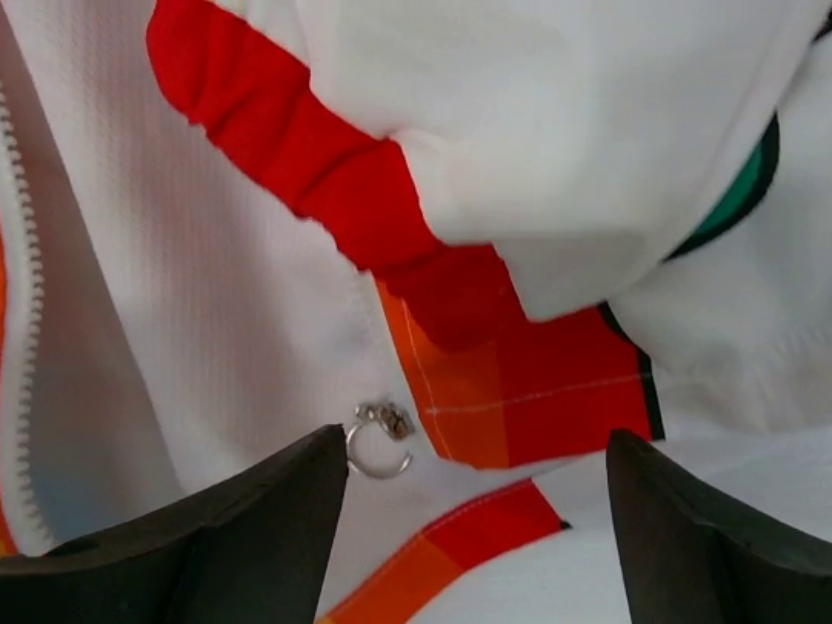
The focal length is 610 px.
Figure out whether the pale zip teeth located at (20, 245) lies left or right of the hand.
Left.
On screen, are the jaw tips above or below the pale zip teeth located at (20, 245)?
Below.
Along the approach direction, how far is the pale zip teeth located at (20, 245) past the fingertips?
5.5 cm.
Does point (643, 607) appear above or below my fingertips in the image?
Below.
